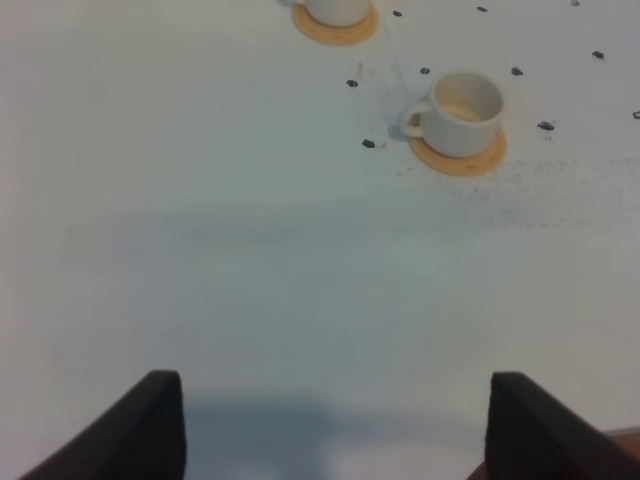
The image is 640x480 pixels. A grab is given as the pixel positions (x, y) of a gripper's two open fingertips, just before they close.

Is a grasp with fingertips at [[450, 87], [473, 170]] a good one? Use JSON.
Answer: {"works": true}

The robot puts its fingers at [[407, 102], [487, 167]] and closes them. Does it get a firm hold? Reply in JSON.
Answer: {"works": true}

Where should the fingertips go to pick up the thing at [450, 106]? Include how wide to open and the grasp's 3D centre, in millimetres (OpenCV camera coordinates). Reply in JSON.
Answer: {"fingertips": [[388, 125], [504, 138]], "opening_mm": 83, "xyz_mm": [90, -74, 431]}

